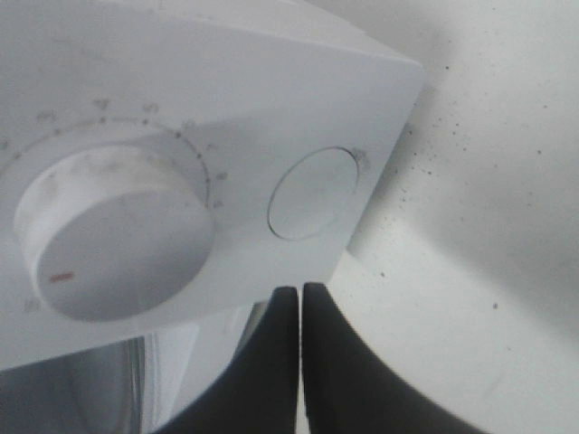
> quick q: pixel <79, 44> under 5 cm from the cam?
no
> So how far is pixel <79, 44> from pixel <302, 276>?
That's roughly 104 mm.
